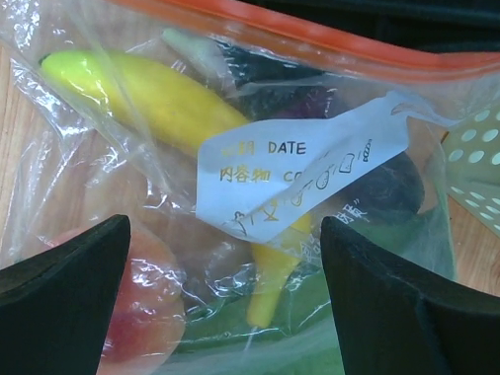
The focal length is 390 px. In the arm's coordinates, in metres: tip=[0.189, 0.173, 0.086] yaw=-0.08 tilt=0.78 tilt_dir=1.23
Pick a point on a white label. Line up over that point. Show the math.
White label: pixel (302, 174)
Spot straight below the gripper: (223, 226)
Gap right in the picture ≈ 0.027 m
Gap up in the picture ≈ 0.021 m
Picture right, in the arm's axes = (cos(yaw), sin(yaw)) = (cos(-0.08), sin(-0.08)) = (0.997, -0.080)
Picture up, in the arm's axes = (-sin(yaw), cos(yaw)) = (0.080, 0.997)
Move = gap right * picture right + gap up * picture up = 0.027 * (0.997, -0.080) + 0.021 * (0.080, 0.997) = (0.029, 0.019) m
Target = tip + move = (0.189, 0.173) + (0.029, 0.019) = (0.218, 0.192) m
Length of the move = sqrt(0.029^2 + 0.019^2) = 0.035 m
Lined up before moving (within 0.02 m)? 0.035 >= 0.02, so no
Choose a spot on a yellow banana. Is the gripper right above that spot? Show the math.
Yellow banana: pixel (153, 95)
Spot straight below the gripper: (223, 226)
Gap right in the picture ≈ -0.024 m
Gap up in the picture ≈ 0.053 m
Picture right, in the arm's axes = (cos(yaw), sin(yaw)) = (cos(-0.08), sin(-0.08)) = (0.997, -0.080)
Picture up, in the arm's axes = (-sin(yaw), cos(yaw)) = (0.080, 0.997)
Move = gap right * picture right + gap up * picture up = -0.024 * (0.997, -0.080) + 0.053 * (0.080, 0.997) = (-0.020, 0.055) m
Target = tip + move = (0.189, 0.173) + (-0.020, 0.055) = (0.169, 0.228) m
Length of the move = sqrt((-0.020)^2 + 0.055^2) = 0.059 m
Lined up (within 0.02 m)? 0.059 >= 0.02, so no
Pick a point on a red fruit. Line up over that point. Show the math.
Red fruit: pixel (139, 307)
Spot straight below the gripper: (223, 226)
Gap right in the picture ≈ -0.033 m
Gap up in the picture ≈ -0.035 m
Picture right, in the arm's axes = (cos(yaw), sin(yaw)) = (cos(-0.08), sin(-0.08)) = (0.997, -0.080)
Picture up, in the arm's axes = (-sin(yaw), cos(yaw)) = (0.080, 0.997)
Move = gap right * picture right + gap up * picture up = -0.033 * (0.997, -0.080) + (-0.035) * (0.080, 0.997) = (-0.036, -0.032) m
Target = tip + move = (0.189, 0.173) + (-0.036, -0.032) = (0.153, 0.141) m
Length of the move = sqrt((-0.036)^2 + (-0.032)^2) = 0.048 m
Lined up before moving (within 0.02 m)? 0.048 >= 0.02, so no
